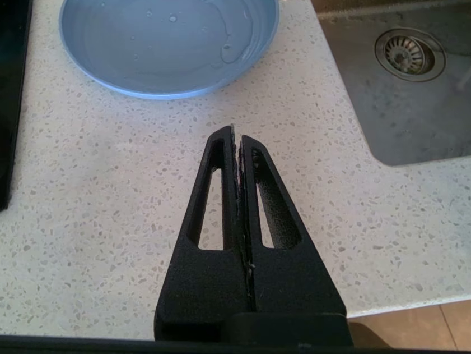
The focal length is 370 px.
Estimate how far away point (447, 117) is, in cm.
56.8
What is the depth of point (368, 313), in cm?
24.6
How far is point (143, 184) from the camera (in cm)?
29.4
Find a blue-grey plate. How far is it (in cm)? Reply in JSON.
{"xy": [171, 10], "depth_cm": 37.7}
